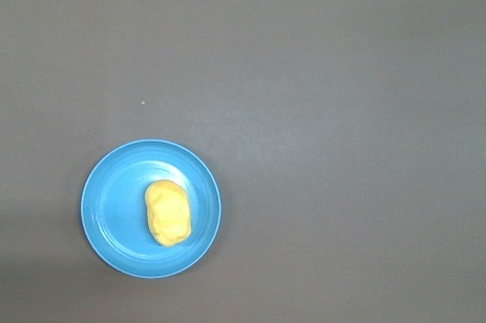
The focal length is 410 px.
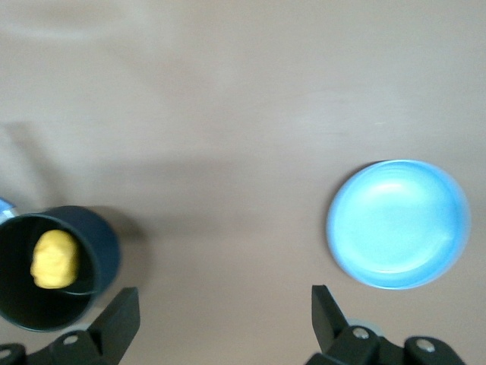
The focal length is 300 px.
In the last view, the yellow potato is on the left.
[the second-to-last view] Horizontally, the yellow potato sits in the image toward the left.
